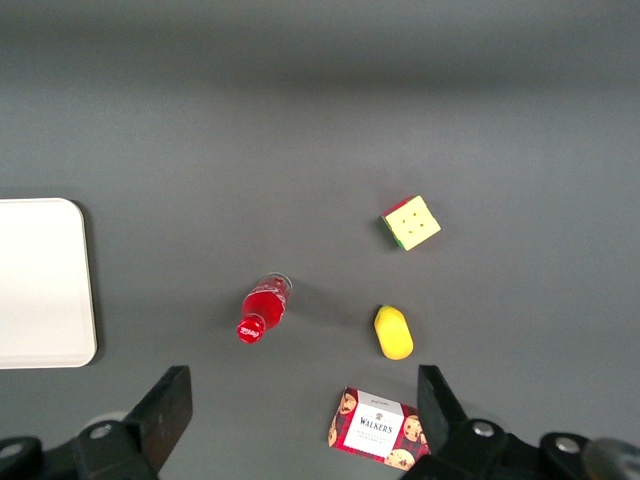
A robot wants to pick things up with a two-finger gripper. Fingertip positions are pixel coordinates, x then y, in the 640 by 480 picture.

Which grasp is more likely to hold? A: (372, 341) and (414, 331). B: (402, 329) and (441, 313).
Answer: A

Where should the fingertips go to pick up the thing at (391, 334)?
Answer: [[370, 336], [411, 323]]

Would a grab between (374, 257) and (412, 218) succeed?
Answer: No

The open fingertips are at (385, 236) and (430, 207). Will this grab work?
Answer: Yes

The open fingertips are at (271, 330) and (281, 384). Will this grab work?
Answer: No

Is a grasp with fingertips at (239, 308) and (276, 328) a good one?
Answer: Yes

